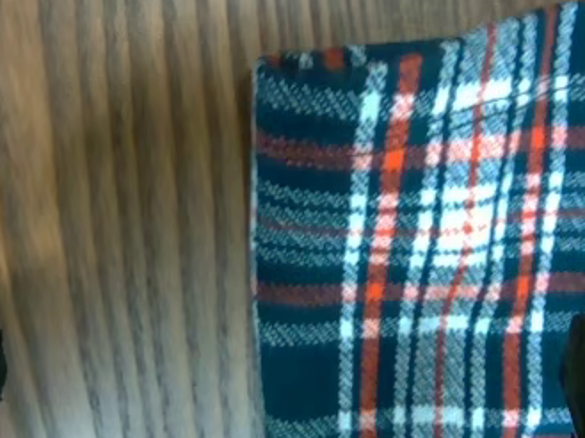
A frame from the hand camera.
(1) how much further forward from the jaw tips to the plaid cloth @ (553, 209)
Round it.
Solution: approximately 5 cm
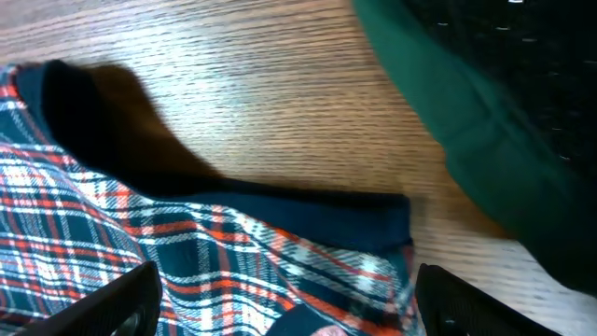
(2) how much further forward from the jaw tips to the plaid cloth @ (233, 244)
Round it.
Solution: approximately 5 cm
